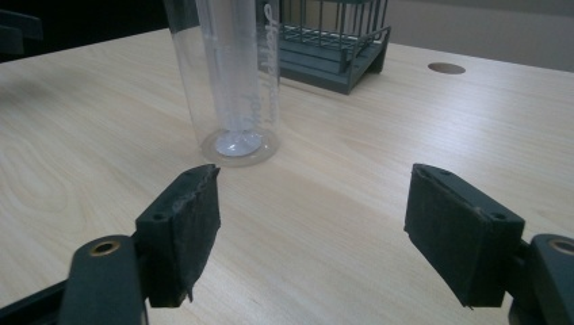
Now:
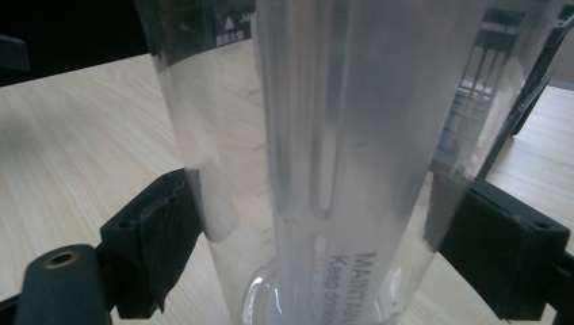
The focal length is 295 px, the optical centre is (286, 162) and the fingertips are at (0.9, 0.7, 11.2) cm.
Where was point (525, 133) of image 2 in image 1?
[386, 71]
